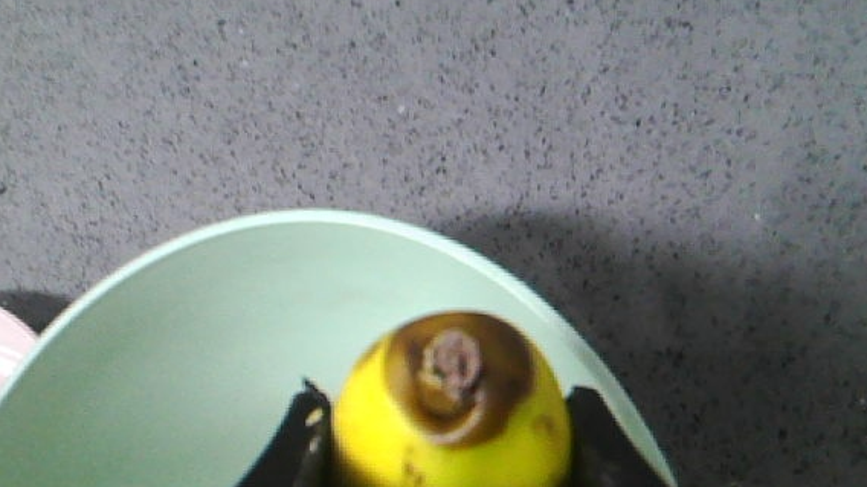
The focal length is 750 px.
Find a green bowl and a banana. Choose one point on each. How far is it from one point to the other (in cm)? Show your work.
Green bowl: pixel (157, 388), depth ≈ 23.6 cm
Banana: pixel (449, 480), depth ≈ 8.5 cm
Difference in the image plane ≈ 8.8 cm
Depth difference = 23.6 - 8.5 = 15.1 cm
Distance = √(difference in the image plane² + depth difference²) = √(8.8² + 15.1²) = 17.5 cm
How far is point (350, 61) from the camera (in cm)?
32.9
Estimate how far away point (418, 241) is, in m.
0.179
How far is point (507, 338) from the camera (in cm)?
9.2
